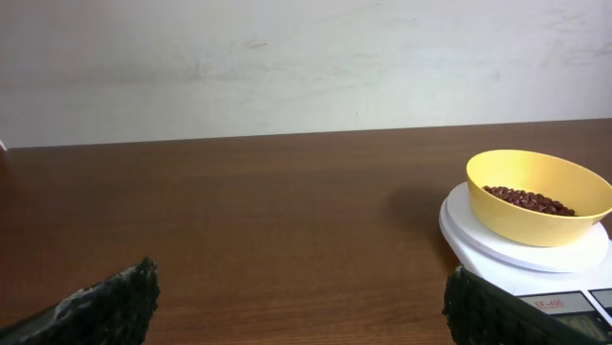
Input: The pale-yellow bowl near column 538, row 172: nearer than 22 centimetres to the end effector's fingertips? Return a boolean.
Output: false
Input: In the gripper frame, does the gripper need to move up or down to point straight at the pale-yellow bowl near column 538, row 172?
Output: down
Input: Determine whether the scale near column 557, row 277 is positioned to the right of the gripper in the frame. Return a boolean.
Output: true
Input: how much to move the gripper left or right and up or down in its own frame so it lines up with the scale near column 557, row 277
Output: 22.3 centimetres right, 13.0 centimetres down
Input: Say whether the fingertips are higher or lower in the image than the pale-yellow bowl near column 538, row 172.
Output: lower
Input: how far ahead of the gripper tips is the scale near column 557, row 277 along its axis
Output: about 13.4 centimetres
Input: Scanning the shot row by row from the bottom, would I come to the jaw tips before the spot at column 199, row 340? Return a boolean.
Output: false
